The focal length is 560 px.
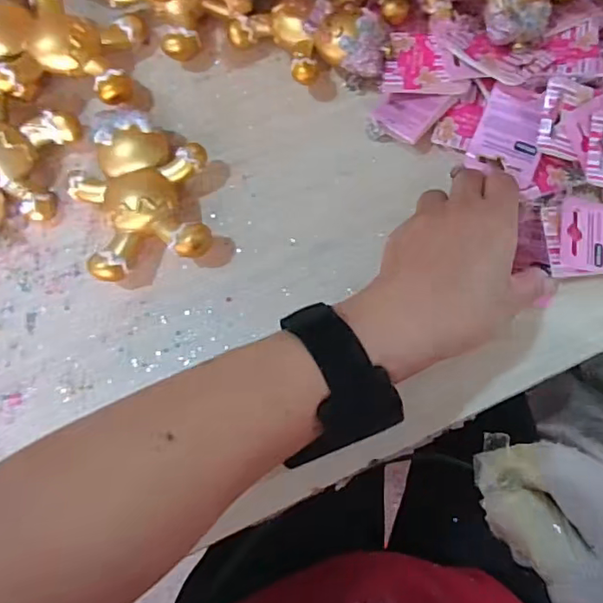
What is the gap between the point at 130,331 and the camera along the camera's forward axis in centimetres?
38.6

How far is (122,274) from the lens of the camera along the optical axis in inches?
14.87

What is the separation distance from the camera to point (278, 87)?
1.356 ft

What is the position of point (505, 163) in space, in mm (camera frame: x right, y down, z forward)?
(134, -91, 341)

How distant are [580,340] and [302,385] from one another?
0.19 metres

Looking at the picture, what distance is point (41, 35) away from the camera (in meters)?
0.42

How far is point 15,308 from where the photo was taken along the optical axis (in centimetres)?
40.8

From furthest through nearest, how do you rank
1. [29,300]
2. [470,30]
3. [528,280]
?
[29,300], [470,30], [528,280]

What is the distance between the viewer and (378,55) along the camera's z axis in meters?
0.37

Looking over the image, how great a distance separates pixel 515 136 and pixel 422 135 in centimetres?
6.3

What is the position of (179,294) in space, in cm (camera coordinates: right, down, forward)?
(-7.2, -0.6, 38.6)

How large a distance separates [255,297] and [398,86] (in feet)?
0.56

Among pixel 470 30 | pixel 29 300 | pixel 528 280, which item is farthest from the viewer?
pixel 29 300

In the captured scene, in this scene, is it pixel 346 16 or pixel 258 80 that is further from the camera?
pixel 258 80

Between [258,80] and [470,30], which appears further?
[258,80]

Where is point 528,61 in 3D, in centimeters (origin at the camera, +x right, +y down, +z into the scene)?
(14.7, -15.6, 33.3)

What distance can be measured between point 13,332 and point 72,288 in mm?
44

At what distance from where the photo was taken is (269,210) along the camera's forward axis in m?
0.39

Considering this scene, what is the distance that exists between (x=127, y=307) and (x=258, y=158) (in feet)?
0.43

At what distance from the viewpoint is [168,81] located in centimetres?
43.4

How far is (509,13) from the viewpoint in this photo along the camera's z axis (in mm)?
324

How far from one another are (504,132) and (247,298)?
7.81 inches

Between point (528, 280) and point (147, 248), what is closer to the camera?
point (528, 280)
